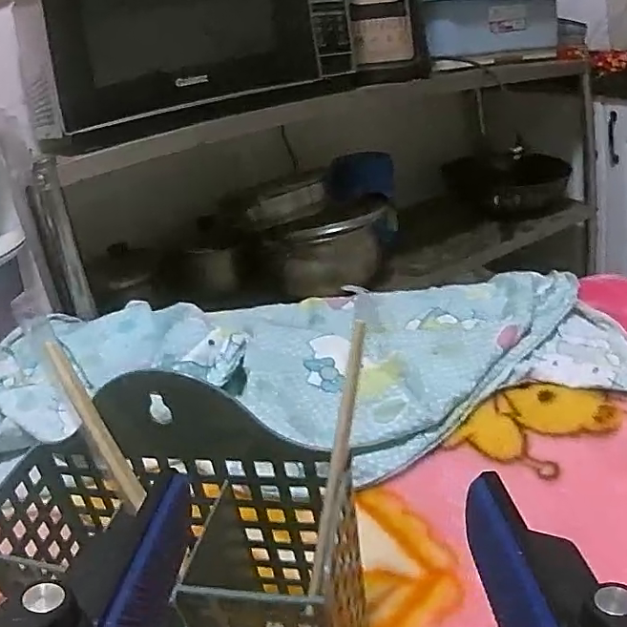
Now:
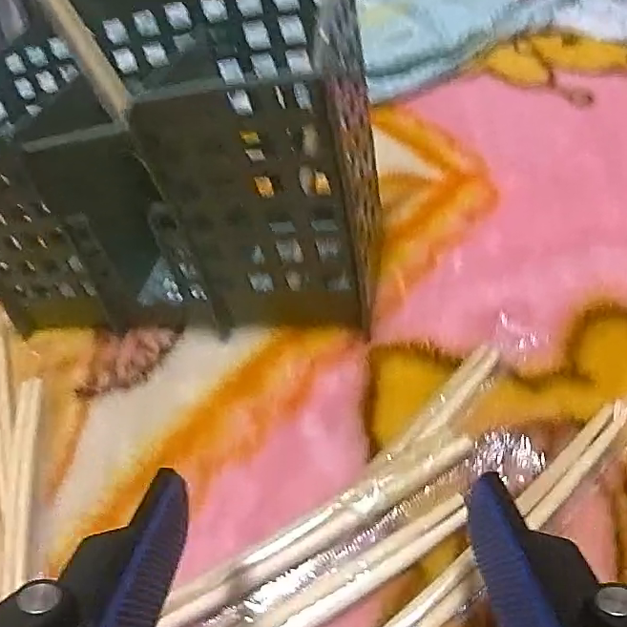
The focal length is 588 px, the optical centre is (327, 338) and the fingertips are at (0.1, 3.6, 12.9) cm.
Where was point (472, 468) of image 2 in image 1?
out of view
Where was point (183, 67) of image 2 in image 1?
[212, 529]
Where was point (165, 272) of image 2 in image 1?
out of view
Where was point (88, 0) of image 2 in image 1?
[126, 434]
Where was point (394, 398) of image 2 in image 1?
out of view
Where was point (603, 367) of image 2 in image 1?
out of view
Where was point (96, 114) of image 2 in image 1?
[136, 538]
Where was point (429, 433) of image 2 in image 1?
out of view
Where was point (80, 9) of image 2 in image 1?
[119, 440]
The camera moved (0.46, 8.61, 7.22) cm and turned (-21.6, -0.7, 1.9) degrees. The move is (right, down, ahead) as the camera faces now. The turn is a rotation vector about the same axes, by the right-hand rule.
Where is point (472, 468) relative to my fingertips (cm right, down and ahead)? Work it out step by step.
Match in image 1: out of view, so can't triangulate
Depth by eye ~ 17.7 cm
Right of the camera ~ 4.5 cm
Down from the camera ~ 4.0 cm
From the fingertips = (right, down, depth) - fingertips = (4.5, 4.0, 17.7) - (0.1, 3.6, 12.9) = (4.4, 0.4, 4.8) cm
Would closing now pinch that exact spot? no
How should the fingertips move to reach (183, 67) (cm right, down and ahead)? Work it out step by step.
Match in image 1: (212, 529)
Lens distortion: too large to triangulate
Depth by eye ~ 18.7 cm
Right of the camera ~ -5.1 cm
Down from the camera ~ -9.6 cm
From the fingertips = (right, down, depth) - fingertips = (-5.1, -9.6, 18.7) - (0.1, 3.6, 12.9) = (-5.2, -13.2, 5.8) cm
Would closing now pinch that exact spot? no
